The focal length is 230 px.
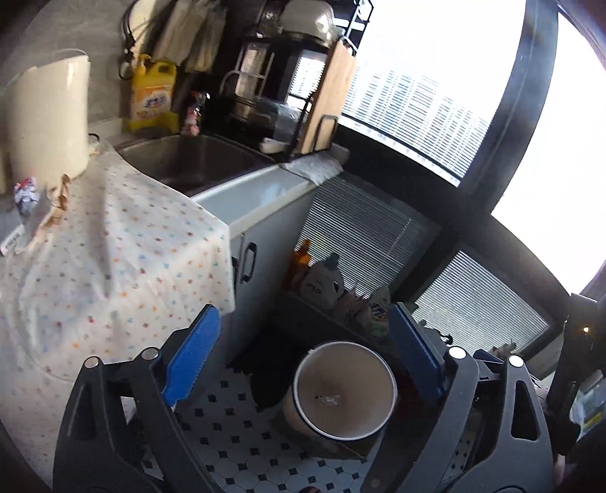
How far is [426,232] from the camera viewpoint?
72.2 cm

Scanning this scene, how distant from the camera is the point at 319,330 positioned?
3.242 ft

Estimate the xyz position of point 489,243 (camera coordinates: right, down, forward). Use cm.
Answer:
(63.4, 0.1, 60.2)

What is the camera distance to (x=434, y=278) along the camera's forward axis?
77.1cm

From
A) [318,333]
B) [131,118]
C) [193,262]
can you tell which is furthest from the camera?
[318,333]

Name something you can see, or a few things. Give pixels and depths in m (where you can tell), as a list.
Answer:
- steel sink (189, 159): 0.622 m
- yellow detergent jug (153, 101): 0.491 m
- torn paper bag (57, 197)
- flowered tablecloth (125, 258): 0.222 m
- dish rack (266, 75): 0.668 m
- cream appliance (42, 121)

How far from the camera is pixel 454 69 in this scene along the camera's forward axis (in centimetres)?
44.9

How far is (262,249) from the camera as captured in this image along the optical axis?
548mm

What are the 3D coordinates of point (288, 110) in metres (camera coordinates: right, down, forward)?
(-0.038, -0.338, 0.528)

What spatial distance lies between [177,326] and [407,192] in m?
0.722

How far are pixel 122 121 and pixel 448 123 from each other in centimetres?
101.4

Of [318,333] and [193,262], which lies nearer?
[193,262]

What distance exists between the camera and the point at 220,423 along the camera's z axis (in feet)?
2.470

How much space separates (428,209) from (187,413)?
1266 millimetres

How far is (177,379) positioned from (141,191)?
362 mm

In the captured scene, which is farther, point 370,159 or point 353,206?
point 353,206

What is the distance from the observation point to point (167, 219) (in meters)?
0.294

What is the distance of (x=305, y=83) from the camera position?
0.709 metres
